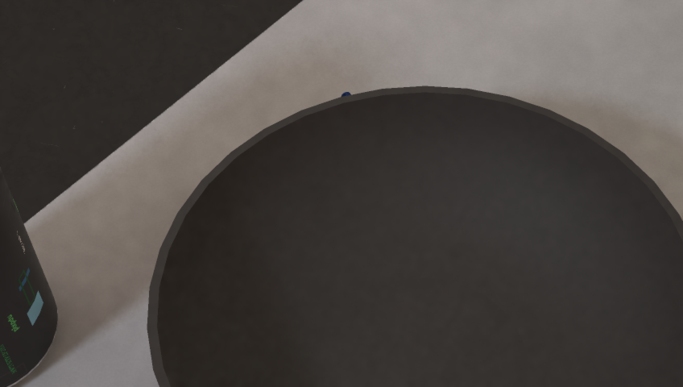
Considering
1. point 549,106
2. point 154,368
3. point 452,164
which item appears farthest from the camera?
point 549,106

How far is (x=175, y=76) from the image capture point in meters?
1.511

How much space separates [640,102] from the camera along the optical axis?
0.471m

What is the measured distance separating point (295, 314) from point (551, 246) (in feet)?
0.294

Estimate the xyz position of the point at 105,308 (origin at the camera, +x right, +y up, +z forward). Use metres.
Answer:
(-0.082, -0.040, 0.423)

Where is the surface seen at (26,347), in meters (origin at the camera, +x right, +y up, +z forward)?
(-0.102, -0.050, 0.395)

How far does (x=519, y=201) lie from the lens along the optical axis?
0.421 metres

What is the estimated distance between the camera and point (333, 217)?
42.5 cm

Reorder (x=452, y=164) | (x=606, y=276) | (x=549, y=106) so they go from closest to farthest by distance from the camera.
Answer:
1. (x=606, y=276)
2. (x=452, y=164)
3. (x=549, y=106)

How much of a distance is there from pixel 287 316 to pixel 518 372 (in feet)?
0.257

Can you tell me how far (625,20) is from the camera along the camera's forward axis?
49.9 cm

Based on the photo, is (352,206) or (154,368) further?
(352,206)

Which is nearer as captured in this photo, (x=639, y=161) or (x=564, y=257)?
(x=564, y=257)

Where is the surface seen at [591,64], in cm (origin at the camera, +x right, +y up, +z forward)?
(9.9, 5.1, 48.5)

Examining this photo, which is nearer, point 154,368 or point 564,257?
point 154,368

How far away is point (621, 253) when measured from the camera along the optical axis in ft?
1.305

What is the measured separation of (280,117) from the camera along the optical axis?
1.557 ft

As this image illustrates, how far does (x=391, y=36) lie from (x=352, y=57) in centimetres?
2.0

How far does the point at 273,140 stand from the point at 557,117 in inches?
3.75

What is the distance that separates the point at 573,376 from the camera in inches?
15.39

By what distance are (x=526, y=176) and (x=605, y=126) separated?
0.061 metres

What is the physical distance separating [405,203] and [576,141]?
0.210 feet

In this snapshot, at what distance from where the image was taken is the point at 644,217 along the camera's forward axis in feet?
1.281
